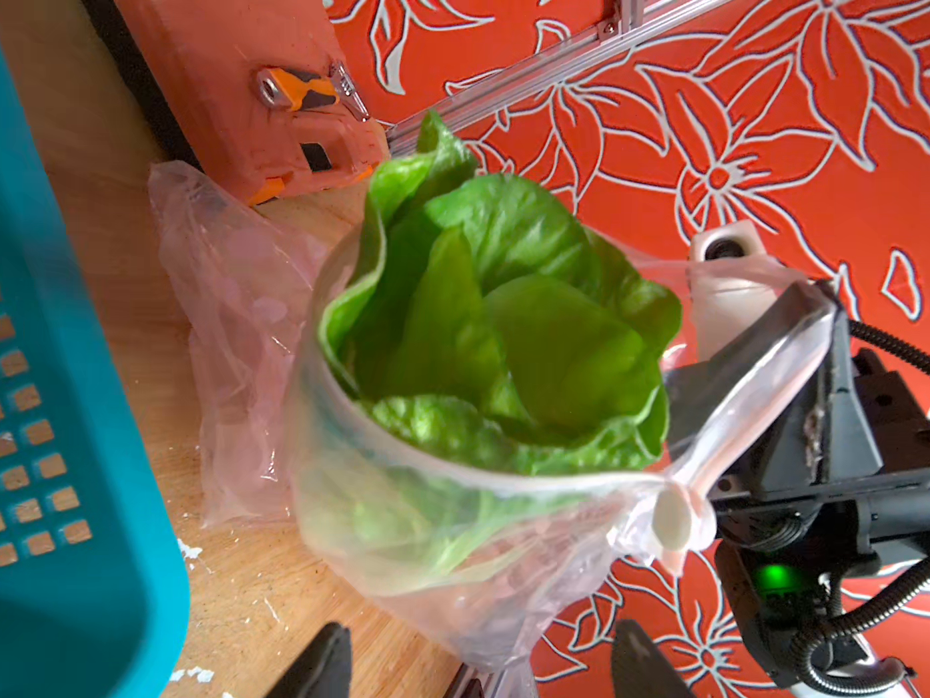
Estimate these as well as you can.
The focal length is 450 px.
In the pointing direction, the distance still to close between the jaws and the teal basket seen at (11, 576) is 1.6 inches.
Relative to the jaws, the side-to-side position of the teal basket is 6.0 inches to the left.
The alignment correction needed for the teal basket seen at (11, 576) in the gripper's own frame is 6.0 inches to the left and 1.1 inches down.
